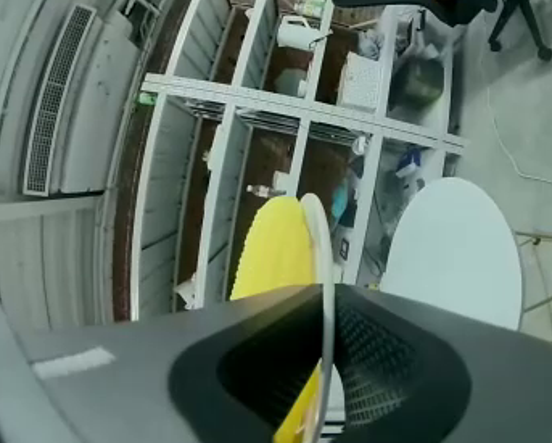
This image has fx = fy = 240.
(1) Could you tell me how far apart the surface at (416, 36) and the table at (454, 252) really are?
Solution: 135.3 cm
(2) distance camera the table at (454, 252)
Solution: 42.6 cm
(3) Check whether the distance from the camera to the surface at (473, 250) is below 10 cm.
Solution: no
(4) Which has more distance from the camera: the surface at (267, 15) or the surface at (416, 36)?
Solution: the surface at (267, 15)
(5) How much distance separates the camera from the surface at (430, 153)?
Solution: 124.1 cm
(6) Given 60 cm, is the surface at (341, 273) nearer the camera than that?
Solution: no
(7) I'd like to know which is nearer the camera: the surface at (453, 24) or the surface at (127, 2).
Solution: the surface at (453, 24)
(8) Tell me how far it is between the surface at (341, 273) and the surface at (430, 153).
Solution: 91.9 cm
